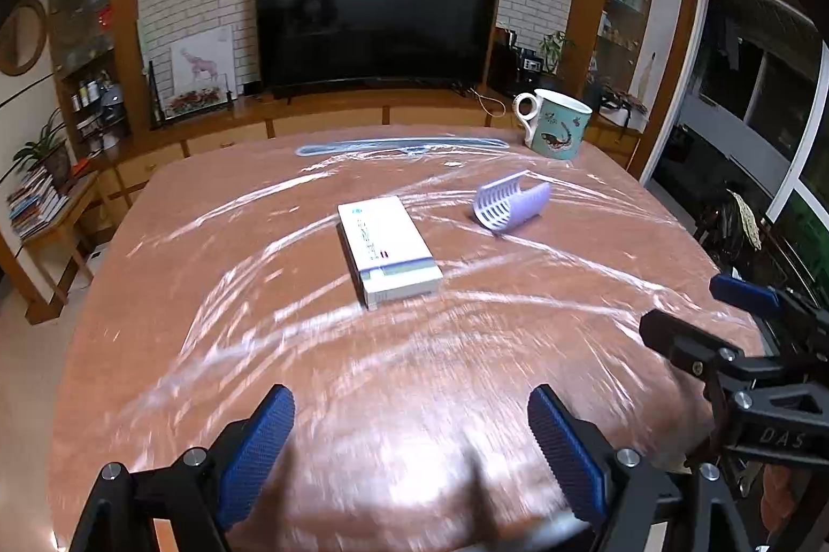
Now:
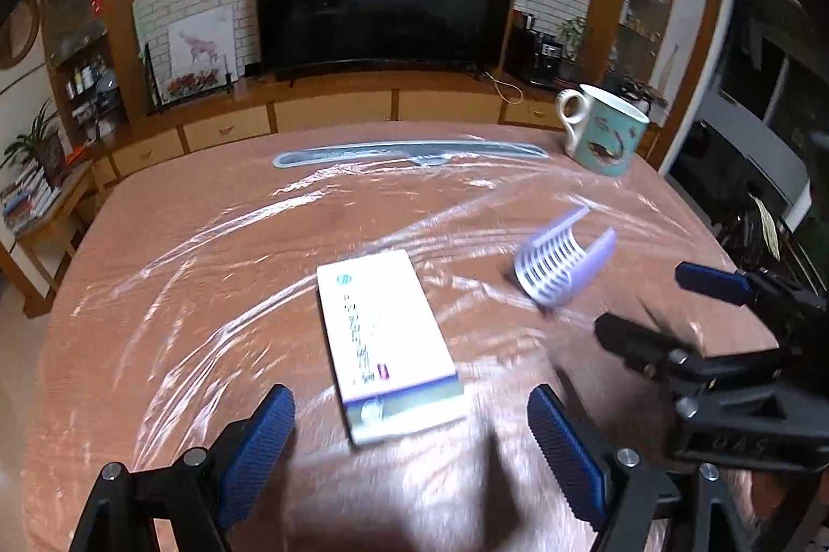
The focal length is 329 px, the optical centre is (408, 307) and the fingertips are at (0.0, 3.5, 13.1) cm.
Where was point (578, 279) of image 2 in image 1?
[517, 210]
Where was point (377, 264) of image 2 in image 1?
[378, 203]
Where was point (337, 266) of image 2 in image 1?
[352, 204]
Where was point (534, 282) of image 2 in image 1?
[489, 219]
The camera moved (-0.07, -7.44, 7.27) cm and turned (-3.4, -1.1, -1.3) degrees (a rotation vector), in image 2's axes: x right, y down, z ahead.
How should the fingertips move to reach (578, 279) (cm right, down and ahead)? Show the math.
Same point in image 1: (517, 210)
Lens distortion: too large to triangulate
Depth by eye ~ 16.3 cm
Right of the camera ~ 9.3 cm
Down from the camera ~ -1.5 cm
Offset = (right, down, depth) - fingertips = (9.3, -1.5, 16.3) - (0.0, 3.5, 13.1) = (9.3, -5.0, 3.2) cm
Between the fingers? no
